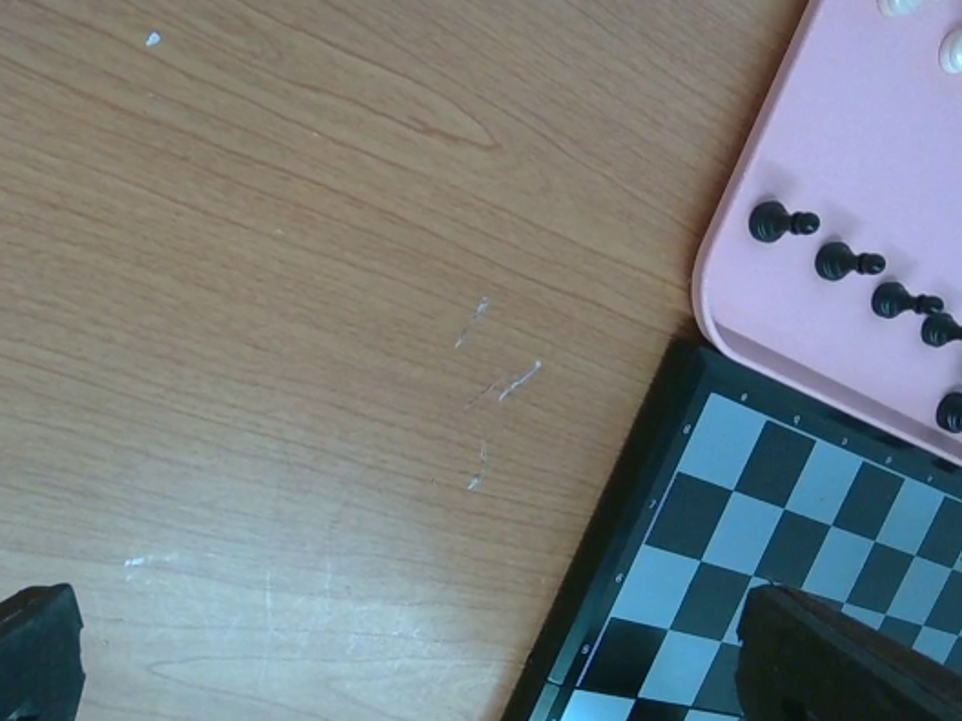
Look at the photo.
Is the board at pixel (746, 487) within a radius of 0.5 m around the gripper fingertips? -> Yes.
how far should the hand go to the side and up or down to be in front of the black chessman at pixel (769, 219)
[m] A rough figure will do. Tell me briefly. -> Roughly 0.14 m right and 0.01 m up.
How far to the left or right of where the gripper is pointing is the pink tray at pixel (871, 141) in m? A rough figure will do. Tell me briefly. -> Something like 0.18 m right.
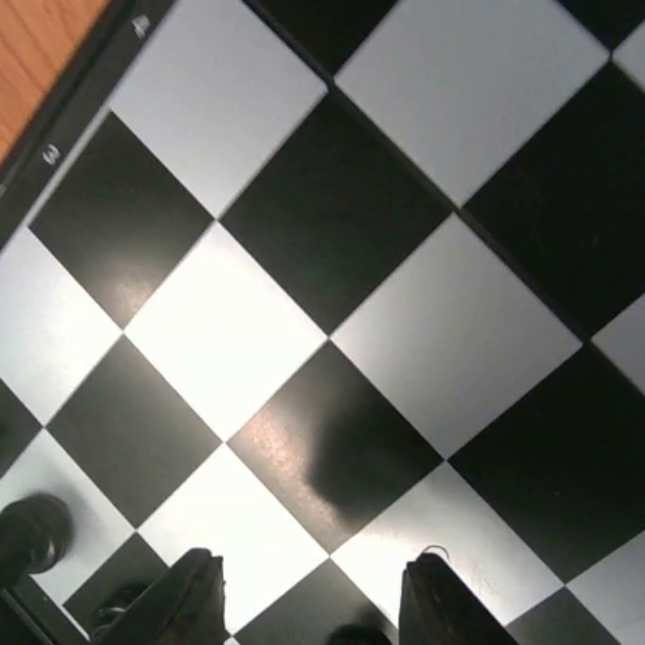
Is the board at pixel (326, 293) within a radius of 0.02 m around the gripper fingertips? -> No.
